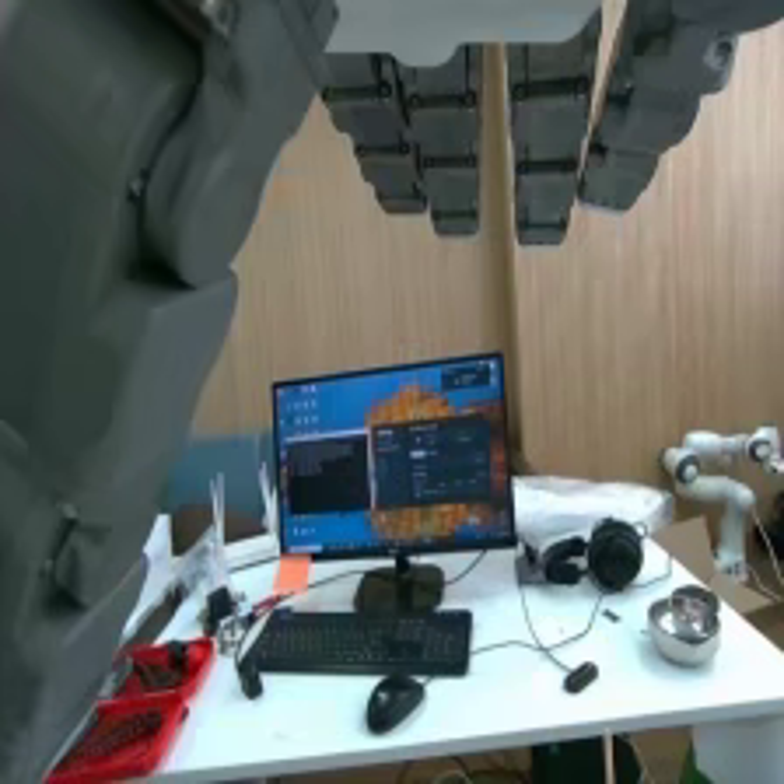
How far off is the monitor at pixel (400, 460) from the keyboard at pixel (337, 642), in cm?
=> Roughly 31.6 cm.
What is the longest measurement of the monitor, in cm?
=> Roughly 53.7 cm.
